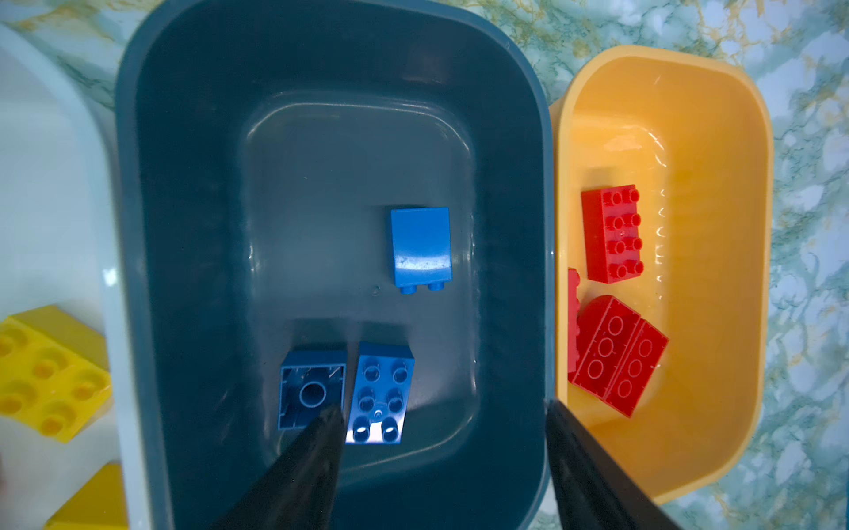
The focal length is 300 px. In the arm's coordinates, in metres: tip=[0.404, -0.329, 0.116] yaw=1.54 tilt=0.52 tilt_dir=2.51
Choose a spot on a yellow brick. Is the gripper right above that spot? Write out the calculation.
Yellow brick: at (95, 509)
Where the gripper would land: (390, 327)
Gap right in the picture ≈ -0.131 m
Gap up in the picture ≈ -0.057 m
Picture right, in the arm's axes = (cos(yaw), sin(yaw)) = (cos(1.54), sin(1.54)) = (0.031, 1.000)
Picture up, in the arm's axes = (-sin(yaw), cos(yaw)) = (-1.000, 0.031)
Move = gap right × picture right + gap up × picture up = -0.131 × (0.031, 1.000) + (-0.057) × (-1.000, 0.031) = (0.053, -0.133) m
Goal = tip + move = (0.404, -0.329) + (0.053, -0.133) = (0.457, -0.462) m
Distance to move = √(0.053² + (-0.133)²) = 0.143 m
Lined up (within 0.02 m)? 0.143 ≥ 0.02, so no
